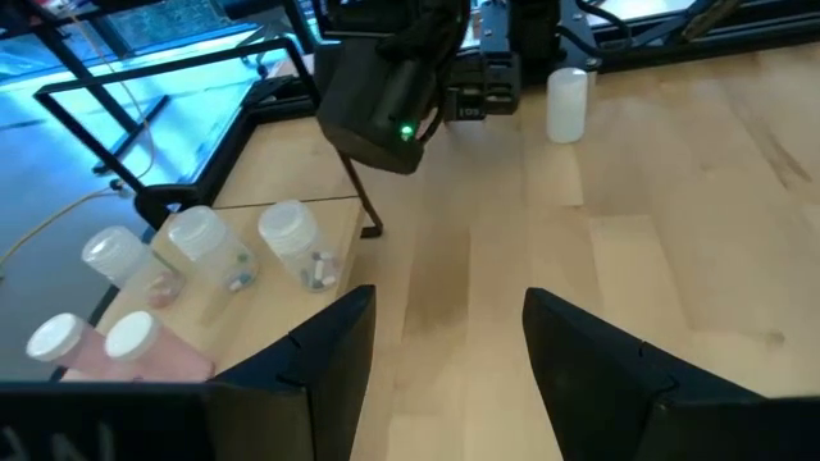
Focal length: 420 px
To grasp the white bottle seen at <568, 82>, the gripper must open about 33mm.
Straight-line distance, the pink bottle seen at <67, 343> to the white bottle seen at <568, 82>: 394mm.
The span of the white bottle seen at <568, 82> along its longest direction is 65mm.
From the camera's viewpoint, the farther of the white bottle seen at <568, 82> and the pink bottle seen at <67, 343> is the white bottle.
